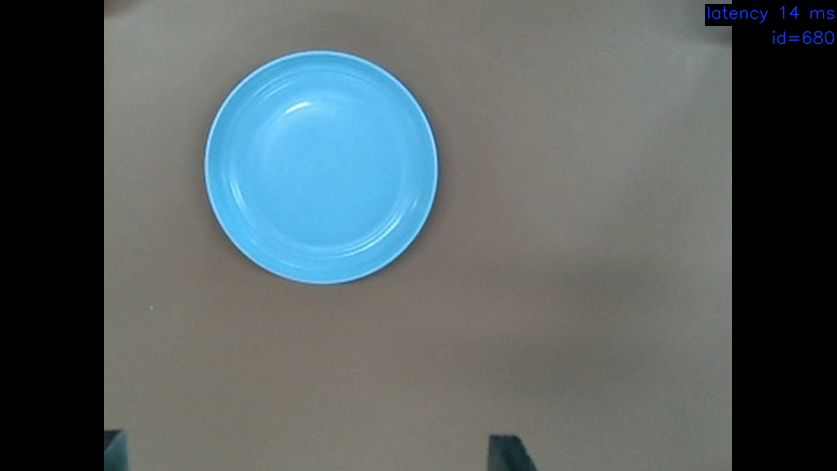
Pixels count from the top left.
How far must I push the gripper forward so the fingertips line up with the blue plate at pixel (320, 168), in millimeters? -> 391 millimetres
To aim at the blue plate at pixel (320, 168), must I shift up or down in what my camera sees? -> Up
